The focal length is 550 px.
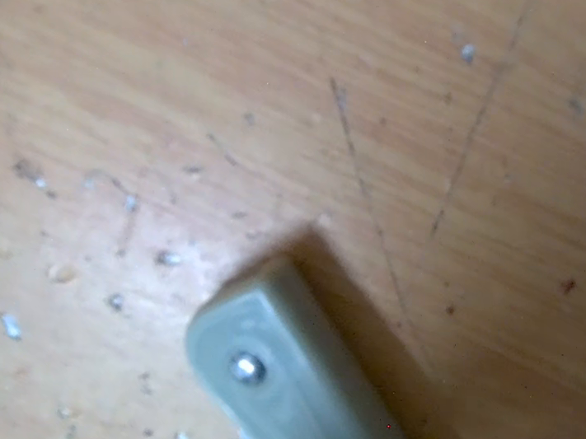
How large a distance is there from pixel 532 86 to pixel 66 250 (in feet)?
0.24

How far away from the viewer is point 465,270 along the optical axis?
79 millimetres

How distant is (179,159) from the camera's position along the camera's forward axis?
0.285 feet

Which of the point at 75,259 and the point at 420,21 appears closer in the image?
the point at 420,21

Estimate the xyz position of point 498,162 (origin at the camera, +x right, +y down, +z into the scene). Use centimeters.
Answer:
(2.9, -0.7, 7.4)

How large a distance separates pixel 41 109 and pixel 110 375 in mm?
41

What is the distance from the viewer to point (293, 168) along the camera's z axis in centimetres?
8.2

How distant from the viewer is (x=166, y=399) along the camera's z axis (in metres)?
0.10

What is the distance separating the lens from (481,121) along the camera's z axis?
73 millimetres

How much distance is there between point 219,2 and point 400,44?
0.03 metres

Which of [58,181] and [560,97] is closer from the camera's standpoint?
[560,97]

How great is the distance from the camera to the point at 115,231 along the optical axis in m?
0.09

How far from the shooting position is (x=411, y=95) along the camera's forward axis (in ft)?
0.24

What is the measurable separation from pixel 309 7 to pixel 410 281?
0.128 feet

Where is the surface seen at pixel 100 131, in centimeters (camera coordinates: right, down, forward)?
(-2.7, -1.2, 8.9)

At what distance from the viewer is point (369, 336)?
8.6 centimetres

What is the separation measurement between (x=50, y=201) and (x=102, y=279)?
0.01m

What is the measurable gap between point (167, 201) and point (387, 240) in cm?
3.4

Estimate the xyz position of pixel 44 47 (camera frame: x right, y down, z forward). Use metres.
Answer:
(-0.034, -0.023, 0.088)

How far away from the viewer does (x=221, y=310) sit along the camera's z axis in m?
0.08
